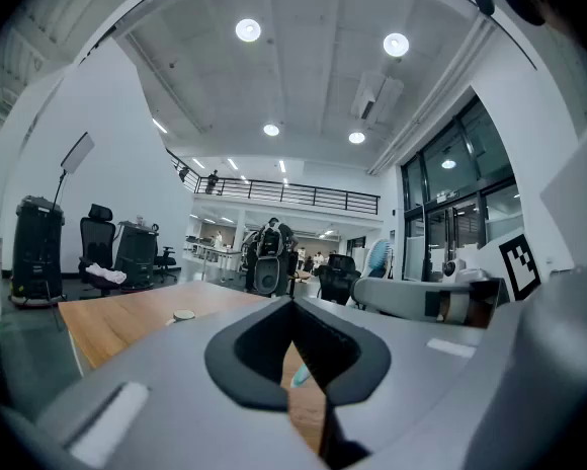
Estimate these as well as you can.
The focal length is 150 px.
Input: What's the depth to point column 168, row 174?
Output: Looks like 2.709 m.
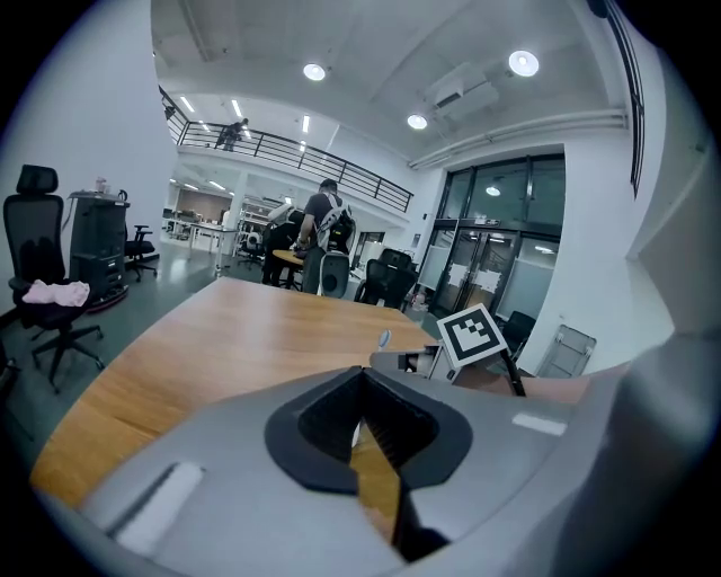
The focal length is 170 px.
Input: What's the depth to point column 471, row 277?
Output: Looks like 3.702 m.
